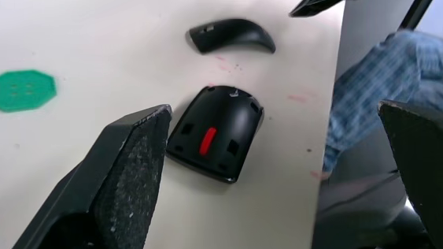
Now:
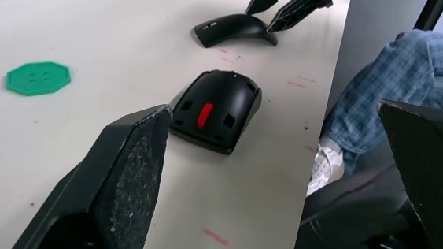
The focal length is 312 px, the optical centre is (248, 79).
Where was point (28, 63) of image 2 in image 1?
[9, 71]
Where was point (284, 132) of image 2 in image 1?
[287, 155]
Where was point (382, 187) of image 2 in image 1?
[373, 199]
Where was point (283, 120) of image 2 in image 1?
[285, 140]
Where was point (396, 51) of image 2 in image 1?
[385, 51]
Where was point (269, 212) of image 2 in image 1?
out of view
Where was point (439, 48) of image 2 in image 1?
[427, 51]
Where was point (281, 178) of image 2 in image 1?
[286, 210]
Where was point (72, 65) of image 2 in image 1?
[58, 75]
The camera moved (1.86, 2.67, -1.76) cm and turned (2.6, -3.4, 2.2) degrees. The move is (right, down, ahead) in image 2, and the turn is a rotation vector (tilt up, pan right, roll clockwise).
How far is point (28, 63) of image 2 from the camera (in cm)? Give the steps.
Same point in image 1: (9, 71)
Lens distortion: too large to triangulate
Depth by eye ≈ 27.3 cm
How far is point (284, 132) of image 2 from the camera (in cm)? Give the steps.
Same point in image 1: (287, 155)
Lens distortion: small
Corrected for the turn = (287, 155) rotated by (-2.6, 3.4, -2.2) degrees = (310, 169)
Parallax in y = 169 - 132 = 37 px
Pixels from centre = 169 - 79 = 90 px
Depth = (focal length × move down - pixels from centre × move ahead) / parallax = (312 × 2.67 - 90 × (-1.76)) / 37 = (833.04 - (-158.4)) / 37 = 991.44 / 37 = 26.8 cm
